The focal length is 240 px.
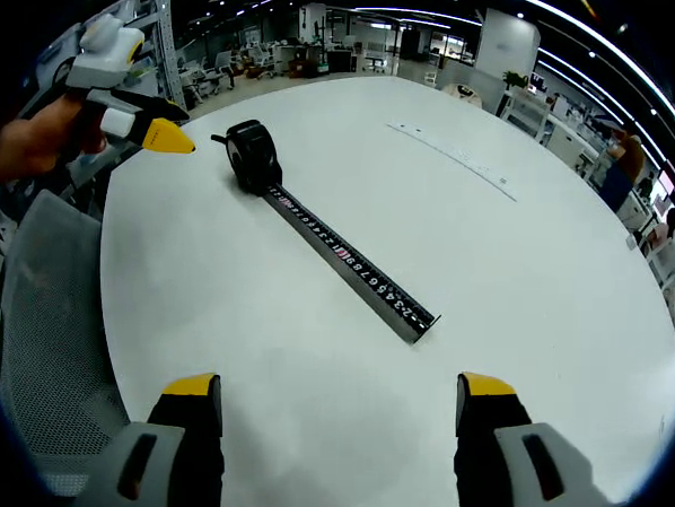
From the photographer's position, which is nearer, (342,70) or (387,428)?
(387,428)

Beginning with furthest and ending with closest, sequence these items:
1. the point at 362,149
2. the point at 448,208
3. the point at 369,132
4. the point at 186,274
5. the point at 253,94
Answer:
the point at 253,94
the point at 369,132
the point at 362,149
the point at 448,208
the point at 186,274

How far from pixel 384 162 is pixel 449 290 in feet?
0.73

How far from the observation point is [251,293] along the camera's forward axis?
0.21 meters

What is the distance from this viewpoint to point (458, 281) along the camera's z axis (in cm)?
22.0

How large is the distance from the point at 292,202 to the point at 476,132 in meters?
0.54

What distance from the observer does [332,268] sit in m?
0.22

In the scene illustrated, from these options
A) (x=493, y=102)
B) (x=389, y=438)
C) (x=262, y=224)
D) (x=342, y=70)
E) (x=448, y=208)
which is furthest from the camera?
(x=342, y=70)

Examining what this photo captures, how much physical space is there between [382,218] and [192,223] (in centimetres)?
23.4

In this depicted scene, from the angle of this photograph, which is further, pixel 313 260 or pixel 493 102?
pixel 493 102

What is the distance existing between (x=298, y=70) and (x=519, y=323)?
495.8cm

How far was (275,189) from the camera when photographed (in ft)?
0.93

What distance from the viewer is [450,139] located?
43.2 centimetres

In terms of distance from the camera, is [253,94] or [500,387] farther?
[253,94]

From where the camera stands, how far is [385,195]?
0.965 ft

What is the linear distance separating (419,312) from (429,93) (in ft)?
2.95

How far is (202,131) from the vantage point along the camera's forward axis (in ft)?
1.48

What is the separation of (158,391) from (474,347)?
290 mm

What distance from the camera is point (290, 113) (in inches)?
18.81

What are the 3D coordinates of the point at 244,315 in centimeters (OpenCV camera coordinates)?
(-8.2, 5.3, 19.3)

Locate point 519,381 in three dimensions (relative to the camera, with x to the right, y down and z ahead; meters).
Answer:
(0.174, 0.119, 0.154)

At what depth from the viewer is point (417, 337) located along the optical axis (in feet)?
0.57

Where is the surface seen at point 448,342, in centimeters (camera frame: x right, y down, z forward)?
(9.7, 7.7, 18.2)
